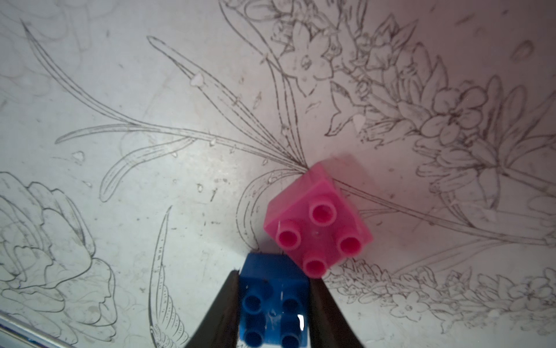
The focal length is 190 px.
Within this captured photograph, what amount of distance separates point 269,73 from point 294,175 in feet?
0.14

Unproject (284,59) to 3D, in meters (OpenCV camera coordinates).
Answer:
(0.004, -0.040, 0.077)

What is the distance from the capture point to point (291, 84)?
0.08 metres

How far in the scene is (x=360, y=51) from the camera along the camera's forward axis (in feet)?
0.24

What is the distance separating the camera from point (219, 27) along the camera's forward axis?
7.6 centimetres

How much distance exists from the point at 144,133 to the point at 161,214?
0.04 meters

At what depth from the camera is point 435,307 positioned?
108 mm

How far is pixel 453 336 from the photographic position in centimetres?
11.3

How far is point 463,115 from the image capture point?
3.05 inches

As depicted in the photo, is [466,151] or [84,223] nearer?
[466,151]

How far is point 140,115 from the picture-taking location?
90 millimetres

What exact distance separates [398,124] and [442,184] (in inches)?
1.31

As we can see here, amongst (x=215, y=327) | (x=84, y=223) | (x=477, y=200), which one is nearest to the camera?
(x=215, y=327)

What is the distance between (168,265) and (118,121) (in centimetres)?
7.9

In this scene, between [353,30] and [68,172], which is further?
[68,172]

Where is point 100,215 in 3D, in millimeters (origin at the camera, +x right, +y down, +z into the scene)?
(-97, 24, 110)

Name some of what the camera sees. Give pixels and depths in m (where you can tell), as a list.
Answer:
- tabletop [120, 90]: 0.087 m
- loose pink brick [319, 222]

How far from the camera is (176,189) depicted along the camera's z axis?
0.10 meters
